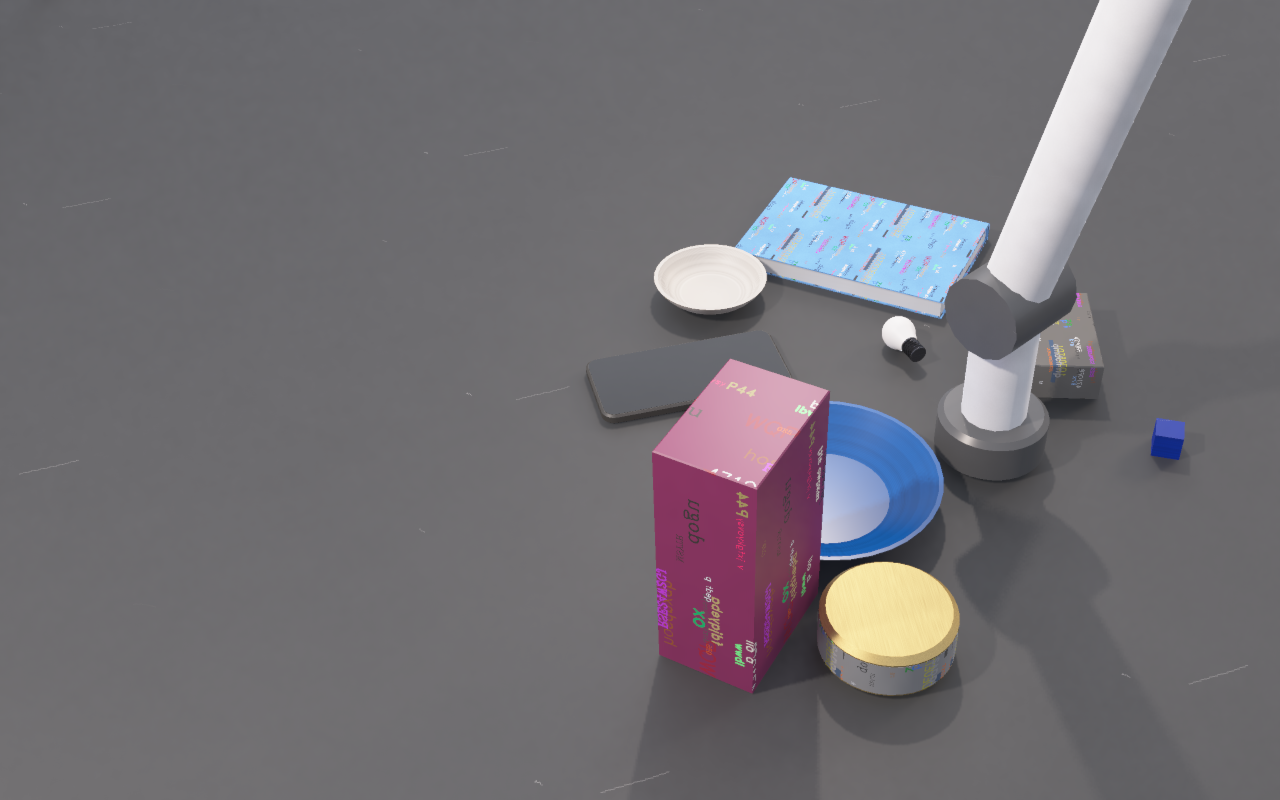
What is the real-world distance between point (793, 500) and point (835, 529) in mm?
155

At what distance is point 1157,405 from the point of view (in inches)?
44.49

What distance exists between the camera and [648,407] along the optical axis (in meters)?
1.134

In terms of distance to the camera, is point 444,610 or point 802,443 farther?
point 444,610

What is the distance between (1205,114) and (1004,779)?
31.76 inches

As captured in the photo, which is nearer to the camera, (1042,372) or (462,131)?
(1042,372)

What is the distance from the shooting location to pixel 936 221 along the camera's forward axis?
4.247 ft

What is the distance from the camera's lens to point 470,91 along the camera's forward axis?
152.4 centimetres

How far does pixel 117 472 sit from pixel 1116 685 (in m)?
0.695

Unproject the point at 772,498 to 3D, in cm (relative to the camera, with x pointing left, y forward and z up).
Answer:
(-7.3, 85.6, -5.4)

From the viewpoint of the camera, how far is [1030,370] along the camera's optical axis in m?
1.036

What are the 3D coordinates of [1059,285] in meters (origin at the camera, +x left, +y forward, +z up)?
(-0.271, 1.001, 0.074)

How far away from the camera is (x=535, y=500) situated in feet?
3.523

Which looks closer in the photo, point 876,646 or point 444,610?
point 876,646

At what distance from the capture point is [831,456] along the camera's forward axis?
3.585ft

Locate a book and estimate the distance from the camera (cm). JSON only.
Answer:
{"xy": [865, 246], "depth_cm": 127.0}

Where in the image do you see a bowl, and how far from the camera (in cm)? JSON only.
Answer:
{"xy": [710, 278], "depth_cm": 126.3}

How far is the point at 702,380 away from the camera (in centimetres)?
115.6

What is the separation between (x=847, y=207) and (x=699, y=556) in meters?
0.518
